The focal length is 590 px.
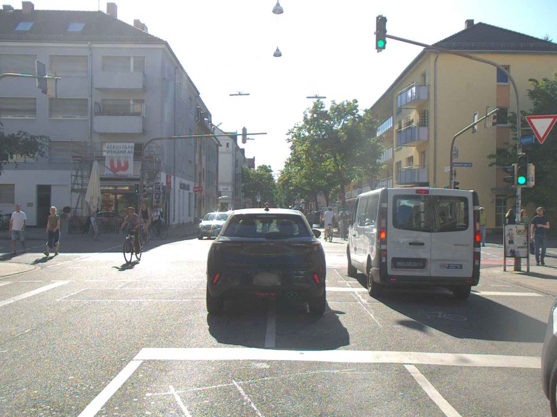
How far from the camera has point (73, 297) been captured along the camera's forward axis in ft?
35.1

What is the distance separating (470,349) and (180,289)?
641cm

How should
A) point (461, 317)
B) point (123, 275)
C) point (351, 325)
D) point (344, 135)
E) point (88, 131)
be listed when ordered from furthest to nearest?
point (344, 135) → point (88, 131) → point (123, 275) → point (461, 317) → point (351, 325)

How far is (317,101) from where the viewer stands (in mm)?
50103

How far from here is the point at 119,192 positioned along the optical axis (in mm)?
37807

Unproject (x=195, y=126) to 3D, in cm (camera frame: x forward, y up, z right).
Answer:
(5655, 758, -799)

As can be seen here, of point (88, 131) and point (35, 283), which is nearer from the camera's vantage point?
point (35, 283)

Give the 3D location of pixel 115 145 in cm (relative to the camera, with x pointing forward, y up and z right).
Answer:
(3776, 389, -1046)

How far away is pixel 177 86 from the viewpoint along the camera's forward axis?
46.4 metres

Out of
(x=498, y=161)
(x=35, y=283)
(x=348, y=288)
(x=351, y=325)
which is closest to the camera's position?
(x=351, y=325)

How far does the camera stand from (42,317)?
856cm

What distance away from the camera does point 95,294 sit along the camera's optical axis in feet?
35.3

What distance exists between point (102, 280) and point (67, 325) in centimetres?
520

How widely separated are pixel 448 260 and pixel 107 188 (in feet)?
102

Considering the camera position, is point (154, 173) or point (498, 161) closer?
point (154, 173)

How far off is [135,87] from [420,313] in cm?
3340

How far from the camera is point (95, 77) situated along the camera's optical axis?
38.8 metres

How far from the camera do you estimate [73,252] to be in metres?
20.8

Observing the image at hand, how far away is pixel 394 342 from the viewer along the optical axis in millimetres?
6995

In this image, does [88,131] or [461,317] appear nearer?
[461,317]

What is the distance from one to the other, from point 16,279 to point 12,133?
3008cm

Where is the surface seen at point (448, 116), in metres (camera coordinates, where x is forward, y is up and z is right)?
(40.35, 6.04, 11.80)

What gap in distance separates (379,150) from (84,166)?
80.9 feet
